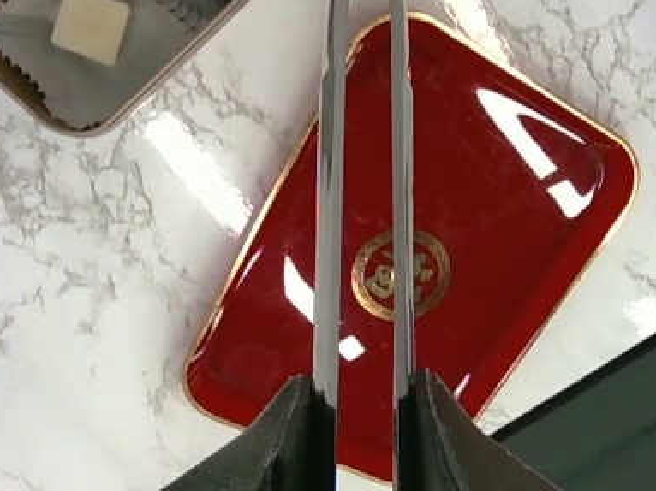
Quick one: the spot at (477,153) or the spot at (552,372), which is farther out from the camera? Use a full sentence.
Checking the spot at (552,372) against the spot at (477,153), the farther from the camera turns out to be the spot at (552,372).
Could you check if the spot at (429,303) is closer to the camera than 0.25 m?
No.
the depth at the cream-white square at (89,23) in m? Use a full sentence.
The cream-white square at (89,23) has a depth from the camera of 0.303 m.
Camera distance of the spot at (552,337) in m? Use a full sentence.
Looking through the camera, the spot at (552,337) is about 0.392 m away.
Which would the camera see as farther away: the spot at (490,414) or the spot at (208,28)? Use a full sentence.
When the spot at (490,414) and the spot at (208,28) are compared by camera distance, the farther is the spot at (490,414).
